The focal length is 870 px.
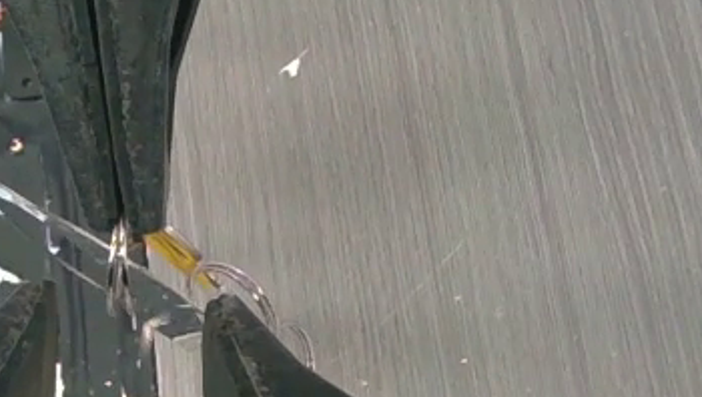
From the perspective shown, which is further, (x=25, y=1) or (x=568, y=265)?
(x=568, y=265)

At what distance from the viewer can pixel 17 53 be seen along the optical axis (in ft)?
1.713

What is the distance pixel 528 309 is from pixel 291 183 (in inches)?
5.86

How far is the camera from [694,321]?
0.521 meters

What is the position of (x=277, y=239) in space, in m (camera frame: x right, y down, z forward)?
(-0.044, 0.024, 0.516)

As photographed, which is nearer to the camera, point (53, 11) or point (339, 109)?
point (53, 11)

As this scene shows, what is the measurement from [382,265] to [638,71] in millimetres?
185

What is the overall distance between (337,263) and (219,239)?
7.0 cm

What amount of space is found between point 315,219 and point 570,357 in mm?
157

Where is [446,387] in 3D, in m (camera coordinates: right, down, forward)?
(0.050, 0.105, 0.505)

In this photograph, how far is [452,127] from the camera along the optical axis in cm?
53.5

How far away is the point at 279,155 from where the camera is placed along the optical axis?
20.74 inches

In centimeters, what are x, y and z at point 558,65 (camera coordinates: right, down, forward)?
(11.6, -7.8, 54.6)

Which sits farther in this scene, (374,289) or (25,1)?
(374,289)

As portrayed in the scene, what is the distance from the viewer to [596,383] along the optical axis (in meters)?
0.511

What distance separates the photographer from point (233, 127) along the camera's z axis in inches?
20.82

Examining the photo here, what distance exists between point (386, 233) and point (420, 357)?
0.072m

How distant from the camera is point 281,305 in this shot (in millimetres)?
509

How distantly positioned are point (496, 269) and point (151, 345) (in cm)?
20.1

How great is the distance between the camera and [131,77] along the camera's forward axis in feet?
0.411

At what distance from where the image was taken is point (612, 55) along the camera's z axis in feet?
1.800
